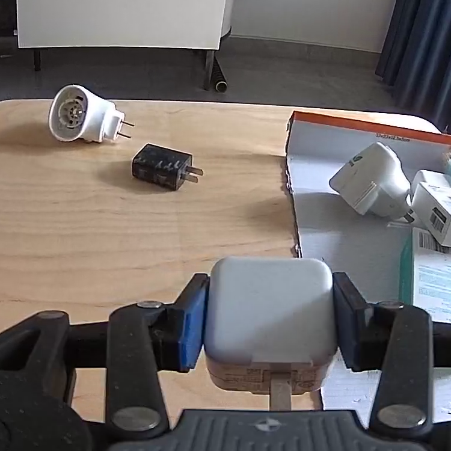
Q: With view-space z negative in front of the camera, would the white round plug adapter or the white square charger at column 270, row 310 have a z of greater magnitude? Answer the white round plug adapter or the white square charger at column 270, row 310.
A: The white round plug adapter
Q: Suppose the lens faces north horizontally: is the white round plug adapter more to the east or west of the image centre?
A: West
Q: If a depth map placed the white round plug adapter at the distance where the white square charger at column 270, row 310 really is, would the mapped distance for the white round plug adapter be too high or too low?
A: Too low
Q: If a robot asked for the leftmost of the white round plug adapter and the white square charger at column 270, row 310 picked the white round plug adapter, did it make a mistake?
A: No
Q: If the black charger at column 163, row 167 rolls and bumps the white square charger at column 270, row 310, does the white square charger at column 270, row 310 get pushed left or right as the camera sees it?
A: Right
